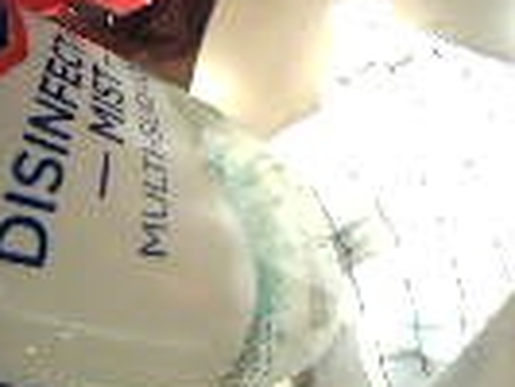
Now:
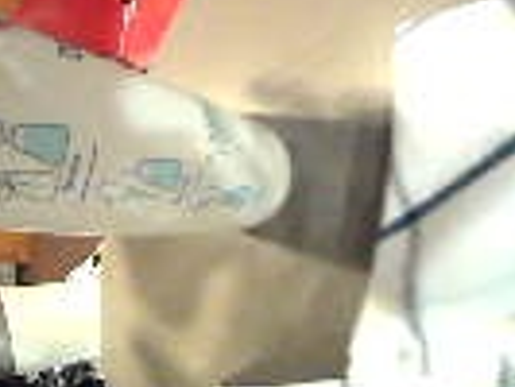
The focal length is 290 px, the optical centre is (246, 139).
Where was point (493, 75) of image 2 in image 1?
[356, 22]
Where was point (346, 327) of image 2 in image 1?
[320, 103]
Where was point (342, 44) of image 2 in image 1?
[311, 9]
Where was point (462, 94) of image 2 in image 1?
[348, 26]
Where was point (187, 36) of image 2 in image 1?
out of view
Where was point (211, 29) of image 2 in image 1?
out of view
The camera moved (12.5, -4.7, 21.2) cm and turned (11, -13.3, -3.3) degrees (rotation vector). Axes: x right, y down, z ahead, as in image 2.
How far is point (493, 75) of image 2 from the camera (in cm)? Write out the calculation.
In image 1: (356, 22)
Lens distortion: too large to triangulate
Depth by eye ~ 6.2 cm
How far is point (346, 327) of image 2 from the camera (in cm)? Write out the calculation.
In image 1: (320, 103)
Lens distortion: too large to triangulate
Depth by eye ~ 9.9 cm
